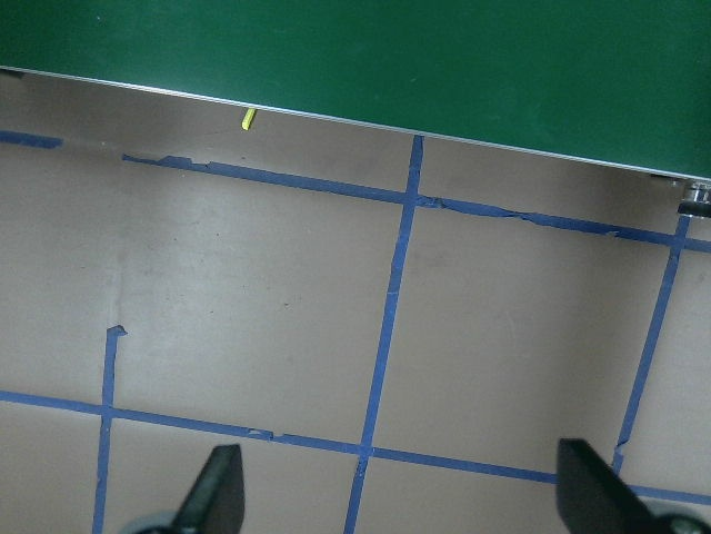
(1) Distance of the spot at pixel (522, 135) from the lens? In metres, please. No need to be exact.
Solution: Approx. 0.36 metres.
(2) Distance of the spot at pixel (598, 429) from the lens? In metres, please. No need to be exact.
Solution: Approx. 0.48 metres.
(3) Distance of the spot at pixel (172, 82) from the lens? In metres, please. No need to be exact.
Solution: Approx. 0.36 metres.
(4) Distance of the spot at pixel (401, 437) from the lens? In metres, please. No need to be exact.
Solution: Approx. 0.49 metres.
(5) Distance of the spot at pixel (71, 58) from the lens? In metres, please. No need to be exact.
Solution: Approx. 0.36 metres.
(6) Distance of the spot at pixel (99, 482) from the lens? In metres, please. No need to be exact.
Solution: Approx. 0.50 metres.
